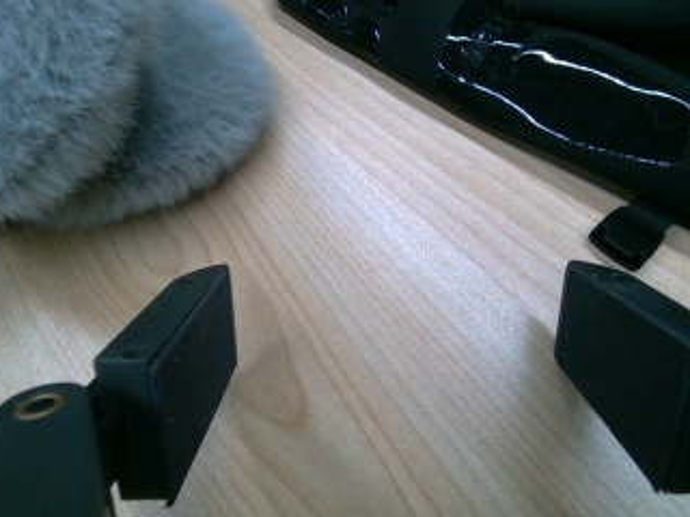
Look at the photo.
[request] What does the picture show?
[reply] Two black gripper jaws are over a light wood-grain surface, with something grey and fluffy at the upper left and a shiny black item at the upper right.
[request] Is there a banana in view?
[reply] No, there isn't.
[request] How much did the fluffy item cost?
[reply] I can't tell from a photo.
[request] What distance is the point at [37, 110] from the camera at, in millimetres? Answer in JSON.
[reply] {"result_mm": 101}
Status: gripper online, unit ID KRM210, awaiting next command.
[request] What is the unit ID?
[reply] The unit ID is KRM210.
[request] Estimate depth: pixel [22, 410]. [millimetres] Answer in JSON.
[reply] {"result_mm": 55}
